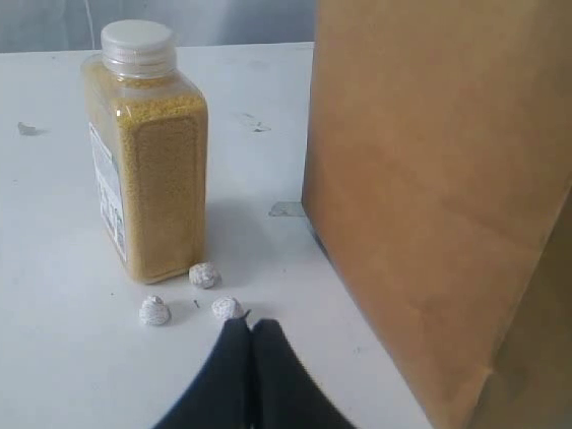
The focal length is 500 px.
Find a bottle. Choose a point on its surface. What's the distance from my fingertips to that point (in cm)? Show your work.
Where the fingertips would meet: at (252, 354), depth ≈ 12.0 cm
Bottle: at (147, 152), depth ≈ 27.3 cm
Forward = object depth − fingertip depth = 27.3 − 12.0 = 15.3 cm
Right of the fingertips ≈ -5.5 cm
Down from the fingertips ≈ -6.9 cm
Distance = √(forward² + right² + down²) = √(15.3² + (-5.5)² + (-6.9)²) = 17.7 cm
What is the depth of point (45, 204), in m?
0.396
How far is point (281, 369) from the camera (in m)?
0.091
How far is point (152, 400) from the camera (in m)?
0.268
